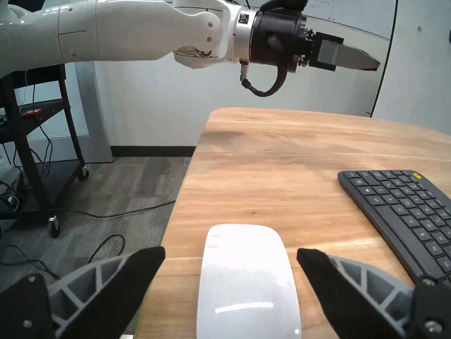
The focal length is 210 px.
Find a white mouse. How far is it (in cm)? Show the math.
Position in the image: (247, 313)
Edge pixels: (198, 303), (298, 303)
Apparent size = 298 - 198 = 100 px
Real size: about 5.8 cm
Distance = focal length * real size / apparent size = 210 * 5.8 / 100 = 12.2 cm
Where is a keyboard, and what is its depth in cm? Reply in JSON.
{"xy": [431, 236], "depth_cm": 16.5}
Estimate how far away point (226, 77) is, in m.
1.64
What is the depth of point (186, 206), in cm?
20.8
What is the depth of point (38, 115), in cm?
92.6
